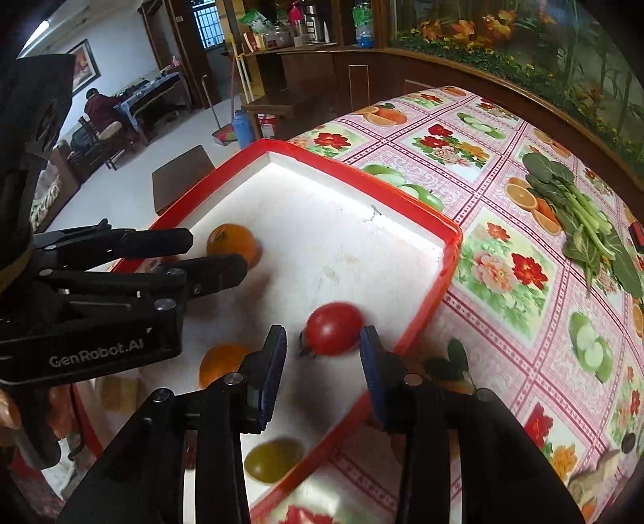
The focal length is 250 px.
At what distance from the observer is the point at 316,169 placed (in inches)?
8.06

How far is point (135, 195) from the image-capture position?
1.716 meters

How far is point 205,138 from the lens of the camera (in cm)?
202.4

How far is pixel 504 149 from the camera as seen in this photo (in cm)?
24.5

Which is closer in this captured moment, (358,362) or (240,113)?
(358,362)

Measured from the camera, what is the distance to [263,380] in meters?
0.079

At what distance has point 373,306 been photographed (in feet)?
0.506

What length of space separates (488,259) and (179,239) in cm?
23.3

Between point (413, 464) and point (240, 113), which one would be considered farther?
point (240, 113)

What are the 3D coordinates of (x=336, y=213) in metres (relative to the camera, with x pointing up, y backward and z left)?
(0.045, -0.197, -0.014)

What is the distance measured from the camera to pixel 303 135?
0.885 ft

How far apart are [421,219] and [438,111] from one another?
0.276 meters

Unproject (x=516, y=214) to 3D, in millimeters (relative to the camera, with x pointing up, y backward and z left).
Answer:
(55, -185, -196)

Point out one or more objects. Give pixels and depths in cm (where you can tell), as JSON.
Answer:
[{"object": "orange", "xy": [234, 243], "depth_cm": 15.5}, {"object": "yellow-green fruit", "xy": [274, 460], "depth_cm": 9.7}, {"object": "blurred red tomato", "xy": [331, 328], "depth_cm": 12.6}, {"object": "person", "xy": [98, 109]}]

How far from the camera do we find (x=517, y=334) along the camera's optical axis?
130 mm

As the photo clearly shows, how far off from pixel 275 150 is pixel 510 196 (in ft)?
0.823

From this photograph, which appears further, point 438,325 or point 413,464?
point 438,325

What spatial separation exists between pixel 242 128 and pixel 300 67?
60.7cm
